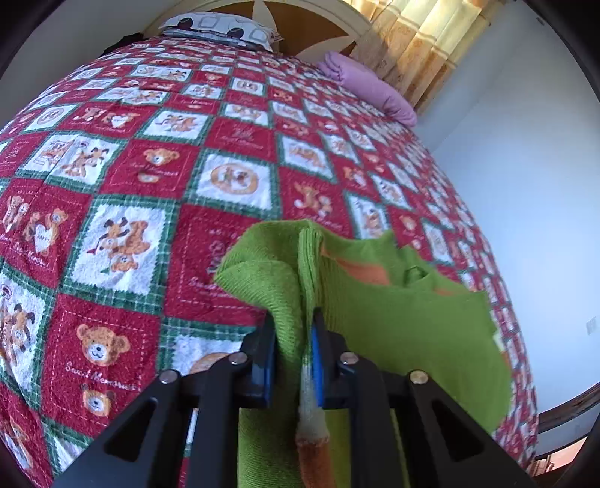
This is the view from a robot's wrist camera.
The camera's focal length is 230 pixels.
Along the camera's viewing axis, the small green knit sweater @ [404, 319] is 19.8 cm out.
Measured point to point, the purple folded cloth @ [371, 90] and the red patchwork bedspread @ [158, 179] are 111.2 cm apart.
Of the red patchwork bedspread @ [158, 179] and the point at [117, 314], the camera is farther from the red patchwork bedspread @ [158, 179].
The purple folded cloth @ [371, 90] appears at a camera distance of 85.1 cm.
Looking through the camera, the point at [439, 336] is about 20.6 cm away.
